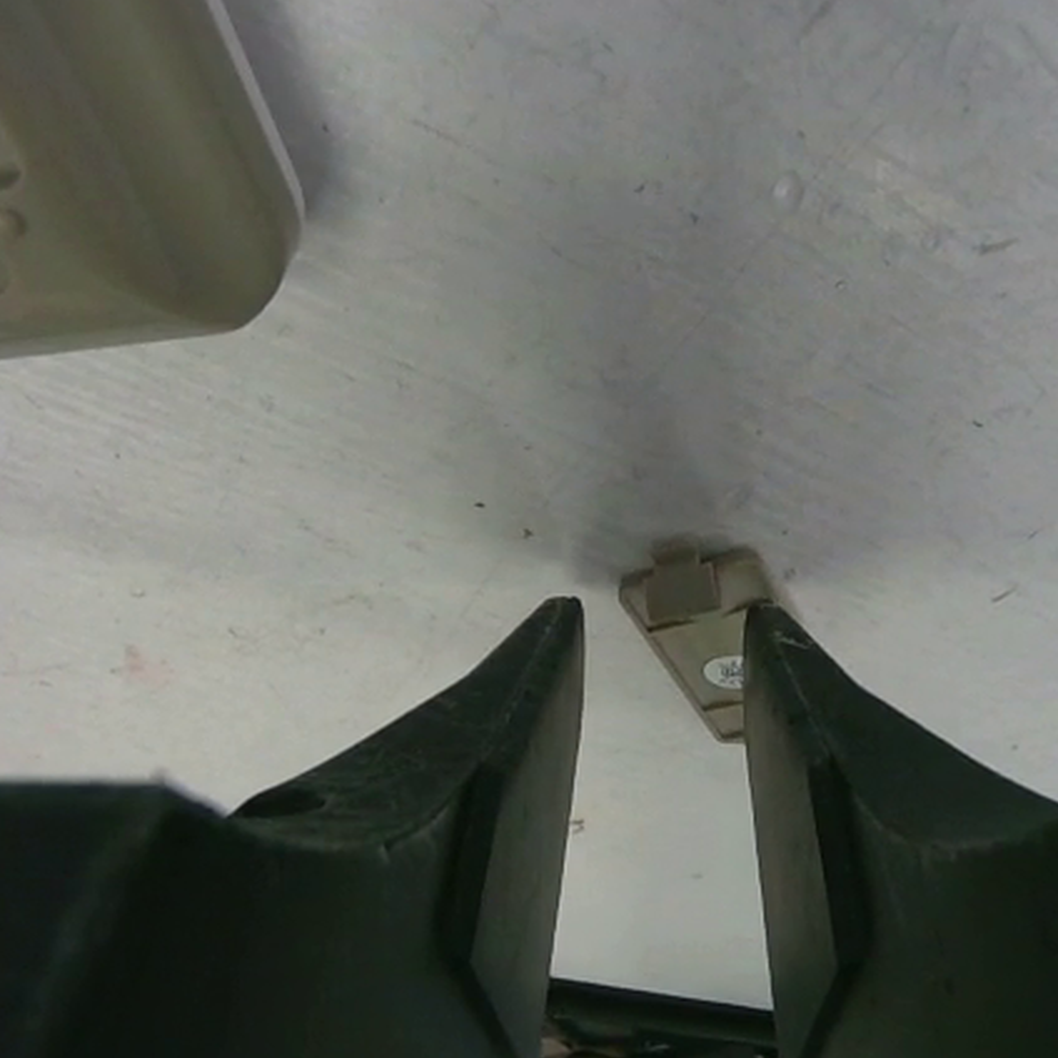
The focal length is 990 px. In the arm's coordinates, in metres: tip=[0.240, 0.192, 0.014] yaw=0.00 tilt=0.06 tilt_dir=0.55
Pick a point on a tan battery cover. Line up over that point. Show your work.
Tan battery cover: at (684, 580)
Where the gripper would land: (657, 591)
Error right in the picture: about 0.005 m
Error up in the picture: about 0.001 m
Picture right, in the arm's axes = (cos(yaw), sin(yaw)) = (cos(0.00), sin(0.00)) = (1.000, 0.000)
Picture up, in the arm's axes = (-sin(yaw), cos(yaw)) = (0.000, 1.000)
Move = error right * picture right + error up * picture up = 0.005 * (1.000, 0.000) + 0.001 * (0.000, 1.000) = (0.005, 0.001) m
Target = tip + move = (0.240, 0.192) + (0.005, 0.001) = (0.245, 0.193) m
Length of the move = sqrt(0.005^2 + 0.001^2) = 0.005 m
Lined up to begin with (within 0.02 m)? 0.005 < 0.02, so yes
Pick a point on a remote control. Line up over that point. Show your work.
Remote control: at (61, 153)
Where the gripper would land: (657, 591)
Error right in the picture: about -0.047 m
Error up in the picture: about 0.084 m
Picture right, in the arm's axes = (cos(yaw), sin(yaw)) = (cos(0.00), sin(0.00)) = (1.000, 0.000)
Picture up, in the arm's axes = (-sin(yaw), cos(yaw)) = (0.000, 1.000)
Move = error right * picture right + error up * picture up = -0.047 * (1.000, 0.000) + 0.084 * (0.000, 1.000) = (-0.047, 0.084) m
Target = tip + move = (0.240, 0.192) + (-0.047, 0.084) = (0.193, 0.276) m
Length of the move = sqrt((-0.047)^2 + 0.084^2) = 0.096 m
Lined up to begin with (within 0.02 m)? 0.096 >= 0.02, so no
